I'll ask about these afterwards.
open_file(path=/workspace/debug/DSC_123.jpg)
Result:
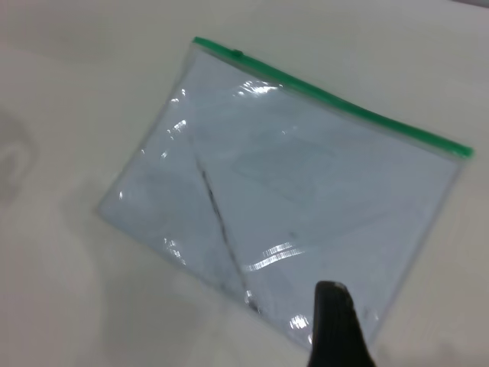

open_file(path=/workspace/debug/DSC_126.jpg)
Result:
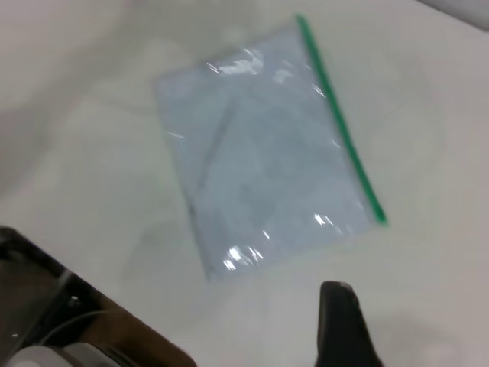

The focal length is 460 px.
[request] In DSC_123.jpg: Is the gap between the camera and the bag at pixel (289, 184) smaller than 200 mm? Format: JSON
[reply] {"estimate": false}
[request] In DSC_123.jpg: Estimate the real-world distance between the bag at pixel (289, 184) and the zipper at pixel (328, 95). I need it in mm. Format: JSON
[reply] {"estimate_mm": 98}
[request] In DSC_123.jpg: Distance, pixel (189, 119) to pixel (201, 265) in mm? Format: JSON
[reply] {"estimate_mm": 158}
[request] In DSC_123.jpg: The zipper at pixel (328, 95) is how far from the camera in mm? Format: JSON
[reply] {"estimate_mm": 465}
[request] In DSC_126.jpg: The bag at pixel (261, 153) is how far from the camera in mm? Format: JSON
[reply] {"estimate_mm": 613}
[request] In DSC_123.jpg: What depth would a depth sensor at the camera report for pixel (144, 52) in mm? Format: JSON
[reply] {"estimate_mm": 543}
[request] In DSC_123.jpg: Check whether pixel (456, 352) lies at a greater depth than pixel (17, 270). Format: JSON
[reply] {"estimate": false}
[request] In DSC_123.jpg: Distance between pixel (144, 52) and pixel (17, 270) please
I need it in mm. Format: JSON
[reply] {"estimate_mm": 278}
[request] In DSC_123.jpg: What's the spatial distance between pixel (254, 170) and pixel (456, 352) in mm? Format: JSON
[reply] {"estimate_mm": 234}
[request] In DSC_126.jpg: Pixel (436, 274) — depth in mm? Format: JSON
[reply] {"estimate_mm": 549}
